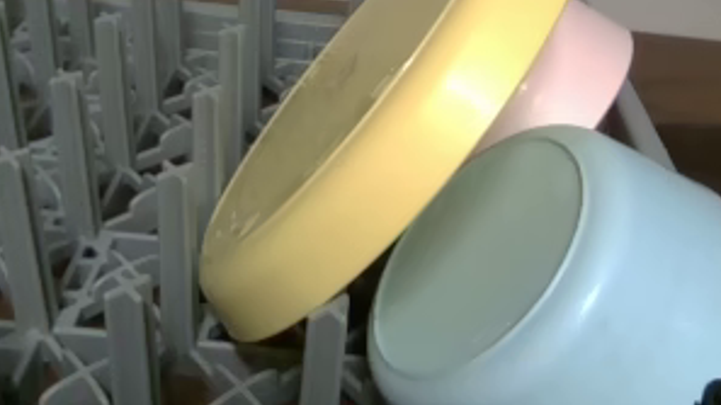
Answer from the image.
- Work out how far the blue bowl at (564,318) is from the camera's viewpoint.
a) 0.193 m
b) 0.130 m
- a
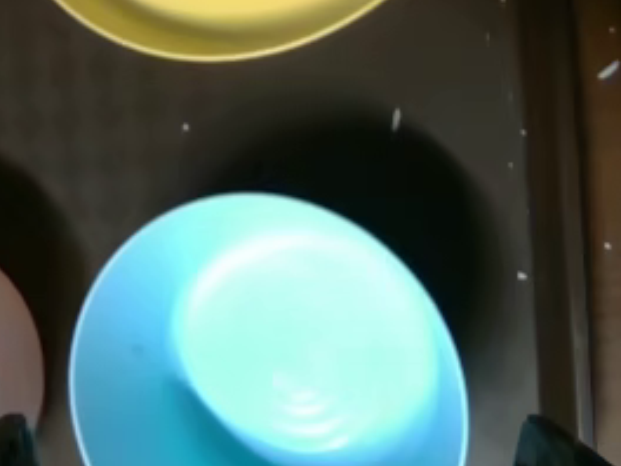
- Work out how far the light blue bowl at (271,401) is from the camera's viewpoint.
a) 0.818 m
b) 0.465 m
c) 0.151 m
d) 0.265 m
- d
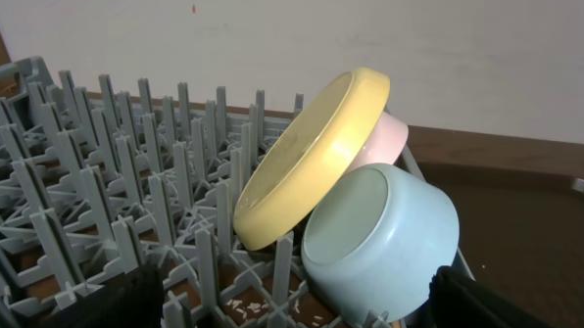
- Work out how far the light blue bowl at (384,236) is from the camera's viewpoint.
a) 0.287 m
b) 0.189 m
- b
